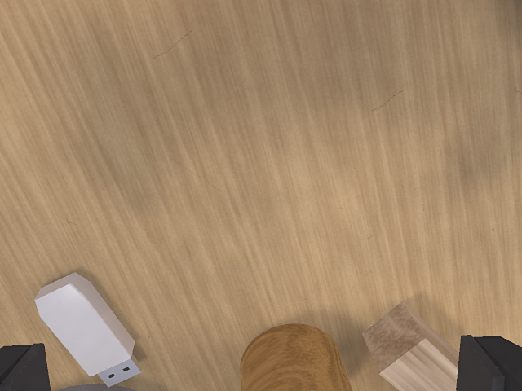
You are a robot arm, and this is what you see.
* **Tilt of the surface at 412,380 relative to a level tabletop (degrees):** 0
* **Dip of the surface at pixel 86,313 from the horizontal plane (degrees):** 0
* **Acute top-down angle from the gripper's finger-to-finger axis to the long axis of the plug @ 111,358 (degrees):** 65
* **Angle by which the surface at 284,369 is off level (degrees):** 90
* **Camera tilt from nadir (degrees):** 23
